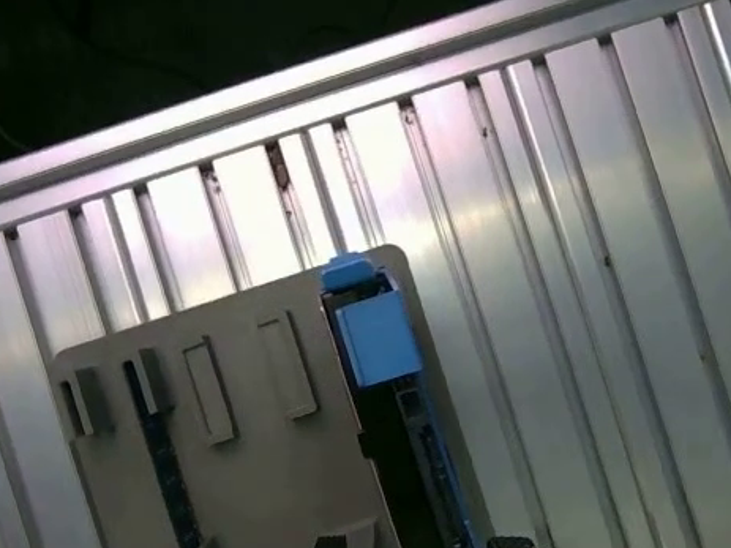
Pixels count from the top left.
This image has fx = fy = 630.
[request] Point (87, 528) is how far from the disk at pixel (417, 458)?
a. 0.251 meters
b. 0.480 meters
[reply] a
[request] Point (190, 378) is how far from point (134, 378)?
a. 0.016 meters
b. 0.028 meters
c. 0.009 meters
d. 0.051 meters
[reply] b
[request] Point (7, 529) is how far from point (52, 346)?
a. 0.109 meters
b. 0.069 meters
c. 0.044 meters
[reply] a
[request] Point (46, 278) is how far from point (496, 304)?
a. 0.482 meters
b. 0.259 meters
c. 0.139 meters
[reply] b
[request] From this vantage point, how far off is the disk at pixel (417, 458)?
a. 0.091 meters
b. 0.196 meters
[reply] b
